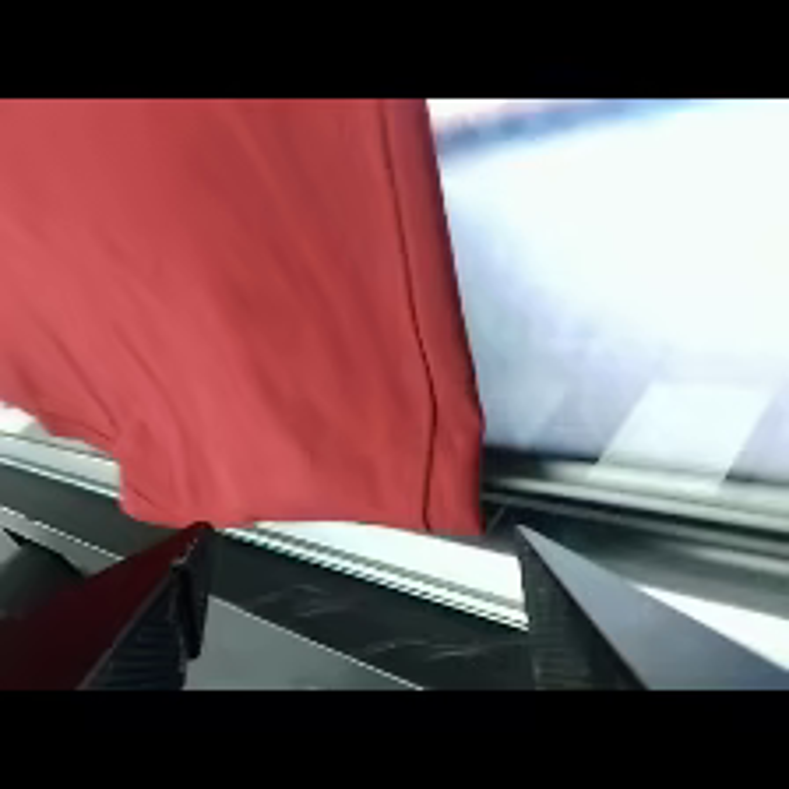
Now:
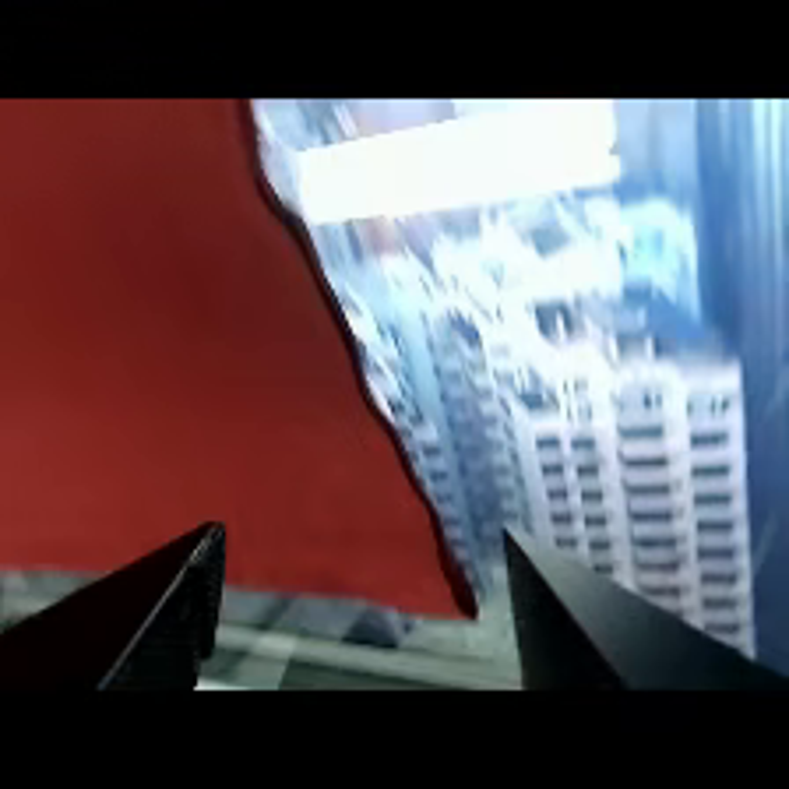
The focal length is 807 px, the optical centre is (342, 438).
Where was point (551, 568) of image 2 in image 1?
on the gripper
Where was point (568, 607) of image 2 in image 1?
on the gripper
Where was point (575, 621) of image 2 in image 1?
on the gripper
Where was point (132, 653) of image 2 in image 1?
on the gripper
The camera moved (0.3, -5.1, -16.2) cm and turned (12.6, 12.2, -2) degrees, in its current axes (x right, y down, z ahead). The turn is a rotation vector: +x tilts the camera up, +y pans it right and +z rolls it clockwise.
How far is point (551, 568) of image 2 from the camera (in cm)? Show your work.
Same point in image 1: it moves with the camera, so can't triangulate
Estimated depth ≈ 17.4 cm
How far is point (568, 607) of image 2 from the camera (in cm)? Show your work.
Same point in image 1: it moves with the camera, so can't triangulate
Estimated depth ≈ 15.8 cm
